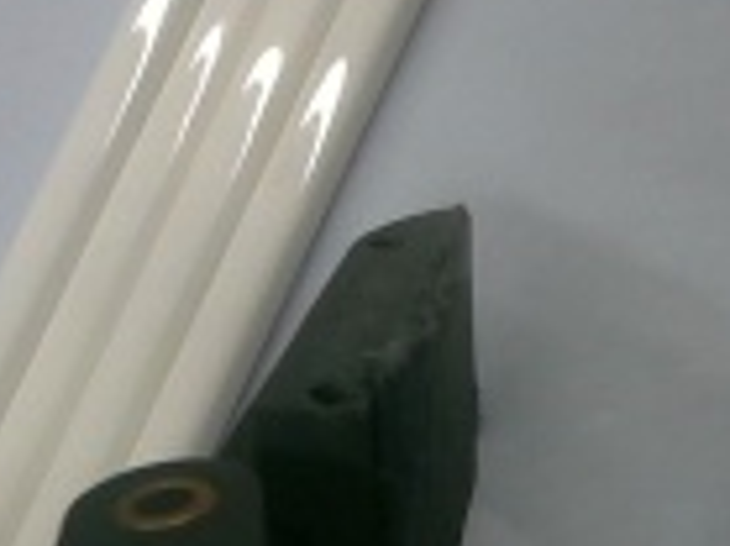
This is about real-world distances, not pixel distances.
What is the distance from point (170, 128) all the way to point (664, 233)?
0.168ft

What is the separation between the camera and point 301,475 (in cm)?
7.0

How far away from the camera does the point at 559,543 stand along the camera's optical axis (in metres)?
0.10

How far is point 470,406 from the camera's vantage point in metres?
0.10

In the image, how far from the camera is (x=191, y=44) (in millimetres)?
124

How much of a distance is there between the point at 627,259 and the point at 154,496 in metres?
0.06

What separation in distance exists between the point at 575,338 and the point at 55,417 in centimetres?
4.9

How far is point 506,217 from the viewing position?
11.5 centimetres

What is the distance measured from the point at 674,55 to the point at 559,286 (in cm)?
2.8

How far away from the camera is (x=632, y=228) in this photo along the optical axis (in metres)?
0.11

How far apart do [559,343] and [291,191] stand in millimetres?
31

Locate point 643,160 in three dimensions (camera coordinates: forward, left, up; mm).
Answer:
(113, -28, 11)

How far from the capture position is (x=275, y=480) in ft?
0.23

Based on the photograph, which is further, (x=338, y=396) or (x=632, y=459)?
(x=632, y=459)

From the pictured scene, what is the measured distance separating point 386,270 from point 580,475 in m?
0.03

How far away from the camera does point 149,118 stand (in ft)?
0.40

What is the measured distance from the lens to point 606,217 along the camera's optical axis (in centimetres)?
11.3

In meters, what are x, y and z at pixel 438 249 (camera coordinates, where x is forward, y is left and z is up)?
(0.087, -0.006, 0.002)

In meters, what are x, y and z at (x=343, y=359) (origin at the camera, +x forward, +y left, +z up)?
(0.073, 0.001, -0.005)
